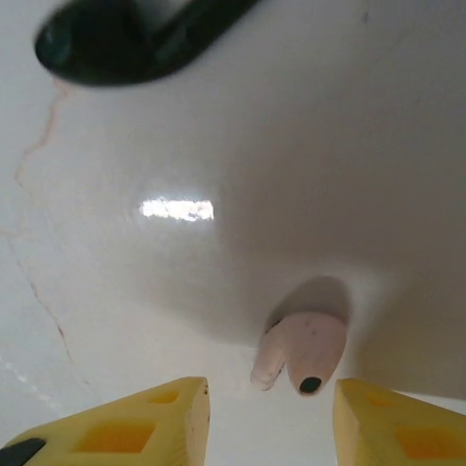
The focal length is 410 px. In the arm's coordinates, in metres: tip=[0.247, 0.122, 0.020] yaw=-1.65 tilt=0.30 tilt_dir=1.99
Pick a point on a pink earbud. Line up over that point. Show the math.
Pink earbud: at (305, 343)
Going straight down, the gripper lands at: (275, 383)
Offset right in the image ≈ 0.007 m
Offset up in the image ≈ 0.019 m
Image right, in the arm's axes = (cos(yaw), sin(yaw)) = (cos(-1.65), sin(-1.65)) = (-0.079, -0.997)
Image up, in the arm's axes = (-sin(yaw), cos(yaw)) = (0.997, -0.079)
Move = offset right · image right + offset up · image up = 0.007 · (-0.079, -0.997) + 0.019 · (0.997, -0.079) = (0.018, -0.008) m
New position = tip + move = (0.247, 0.122) + (0.018, -0.008) = (0.265, 0.114) m
Distance to move = √(0.018² + (-0.008)²) = 0.01970 m
Lined up before moving (within 0.02 m)? 0.01970 < 0.02, so yes
